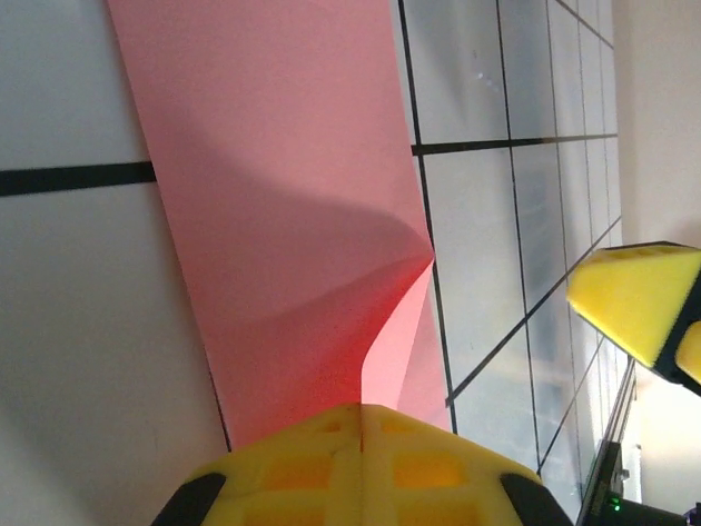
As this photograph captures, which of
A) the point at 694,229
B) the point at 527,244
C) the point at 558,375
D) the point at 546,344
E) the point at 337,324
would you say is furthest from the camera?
the point at 694,229

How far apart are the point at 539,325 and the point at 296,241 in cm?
21.4

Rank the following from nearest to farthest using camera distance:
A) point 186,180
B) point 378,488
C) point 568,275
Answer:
point 378,488 → point 186,180 → point 568,275

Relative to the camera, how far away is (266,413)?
4.13 inches

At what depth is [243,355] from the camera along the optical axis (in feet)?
0.329

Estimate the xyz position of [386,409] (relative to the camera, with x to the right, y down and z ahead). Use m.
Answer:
(0.007, 0.029, 0.087)

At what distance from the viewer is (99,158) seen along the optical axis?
77mm

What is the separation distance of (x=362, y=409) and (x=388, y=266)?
0.066 m

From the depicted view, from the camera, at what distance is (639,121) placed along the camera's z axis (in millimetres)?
571

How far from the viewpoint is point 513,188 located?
9.52 inches

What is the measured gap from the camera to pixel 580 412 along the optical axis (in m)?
0.365

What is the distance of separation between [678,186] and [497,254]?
19.39 inches

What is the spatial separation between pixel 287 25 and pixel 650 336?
19.7 centimetres

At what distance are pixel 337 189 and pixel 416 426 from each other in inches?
2.78

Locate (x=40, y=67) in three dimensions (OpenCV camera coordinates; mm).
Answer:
(-50, -31, 70)

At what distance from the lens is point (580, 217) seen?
36.8cm

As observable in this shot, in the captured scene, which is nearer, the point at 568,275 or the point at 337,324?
the point at 337,324

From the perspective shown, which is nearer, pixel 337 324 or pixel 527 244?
pixel 337 324

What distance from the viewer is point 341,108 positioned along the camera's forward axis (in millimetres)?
128

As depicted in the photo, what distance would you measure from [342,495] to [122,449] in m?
0.045

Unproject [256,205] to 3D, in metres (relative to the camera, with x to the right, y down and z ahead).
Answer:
(-0.022, -0.014, 0.104)

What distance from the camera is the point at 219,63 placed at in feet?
0.315

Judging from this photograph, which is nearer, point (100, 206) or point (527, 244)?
point (100, 206)
